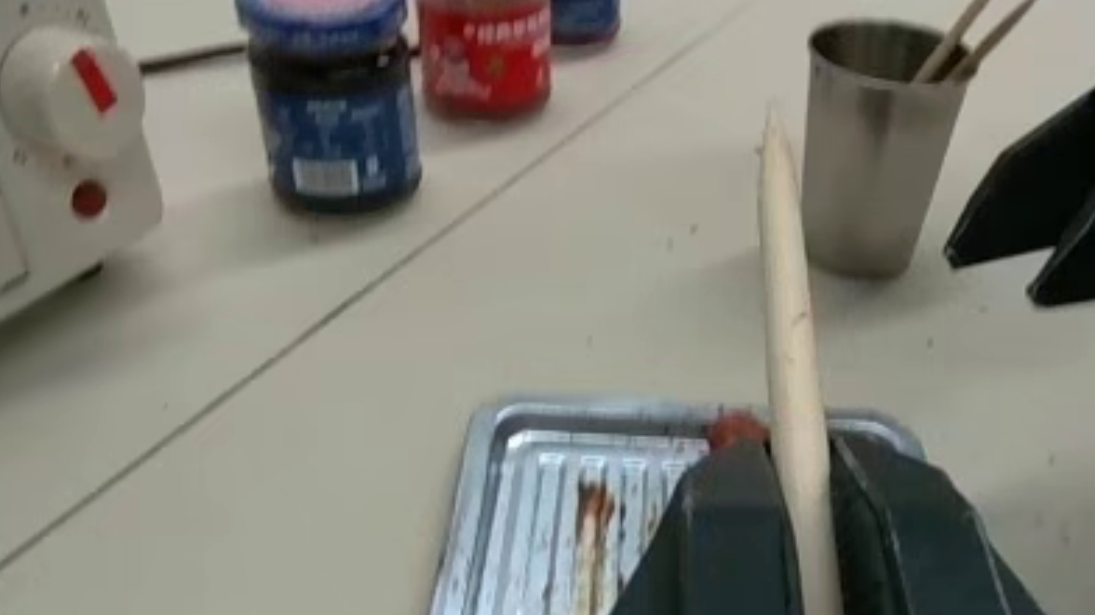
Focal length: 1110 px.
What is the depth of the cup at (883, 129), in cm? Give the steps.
True size ≈ 9.7 cm
Endpoints: (875, 278), (890, 24)
Size in the image = √((890 − 875)² + (278 − 24)²) = 254 px
Distance from the camera = focal length × true size ÷ size in the image = 1110 × 9.7 ÷ 254 = 42.4 cm
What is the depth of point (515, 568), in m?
0.292
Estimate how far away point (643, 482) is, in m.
0.321
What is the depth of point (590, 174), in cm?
47.4
